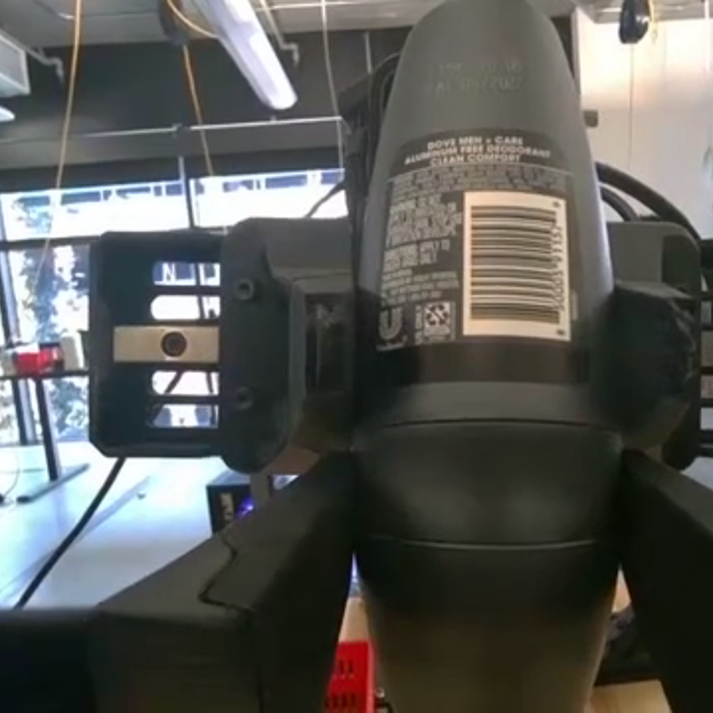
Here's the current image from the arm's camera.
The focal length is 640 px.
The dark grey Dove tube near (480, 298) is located 3.2 centimetres from the end effector's fingertips.
